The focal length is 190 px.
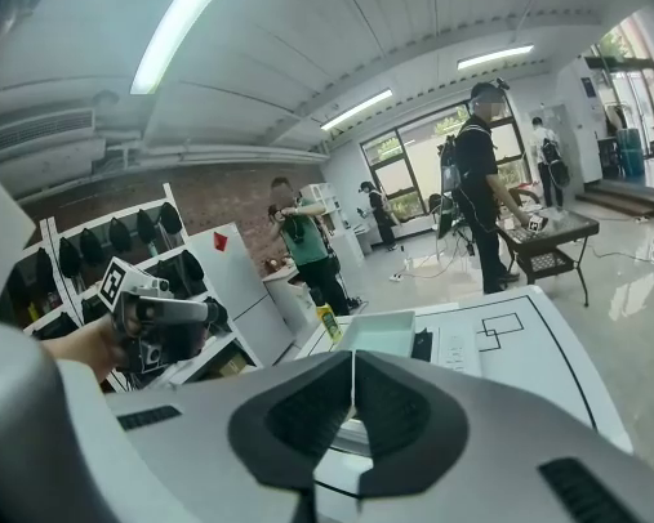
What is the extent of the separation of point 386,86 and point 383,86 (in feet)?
0.19

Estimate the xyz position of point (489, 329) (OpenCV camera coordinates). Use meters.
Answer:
(0.391, 0.171, 0.367)

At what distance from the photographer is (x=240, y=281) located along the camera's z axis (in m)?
1.83

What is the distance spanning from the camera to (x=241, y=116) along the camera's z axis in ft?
7.00

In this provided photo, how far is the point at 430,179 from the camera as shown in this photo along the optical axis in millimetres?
3527

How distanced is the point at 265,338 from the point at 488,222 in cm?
218.7

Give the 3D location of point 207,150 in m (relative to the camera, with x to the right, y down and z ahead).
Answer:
(-1.430, -1.270, 1.956)

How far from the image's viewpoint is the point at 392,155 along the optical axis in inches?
145.39

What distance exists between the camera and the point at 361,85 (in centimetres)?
198.6

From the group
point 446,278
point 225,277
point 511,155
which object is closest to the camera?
point 225,277

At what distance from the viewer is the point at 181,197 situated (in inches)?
79.47

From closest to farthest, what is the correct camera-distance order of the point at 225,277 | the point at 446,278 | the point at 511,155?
1. the point at 225,277
2. the point at 446,278
3. the point at 511,155

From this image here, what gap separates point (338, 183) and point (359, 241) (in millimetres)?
1446

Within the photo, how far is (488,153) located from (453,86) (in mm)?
3271

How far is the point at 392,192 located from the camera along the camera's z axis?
158.25 inches

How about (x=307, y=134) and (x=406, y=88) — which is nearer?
(x=406, y=88)

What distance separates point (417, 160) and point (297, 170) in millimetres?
2524

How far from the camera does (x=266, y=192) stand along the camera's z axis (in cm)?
310.7

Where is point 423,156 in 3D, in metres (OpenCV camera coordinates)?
(1.951, -2.198, 3.427)

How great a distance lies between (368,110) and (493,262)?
350.7 cm

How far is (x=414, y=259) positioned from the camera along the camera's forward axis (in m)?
2.85

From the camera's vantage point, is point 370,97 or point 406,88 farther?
point 406,88

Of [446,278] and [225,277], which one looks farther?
[446,278]
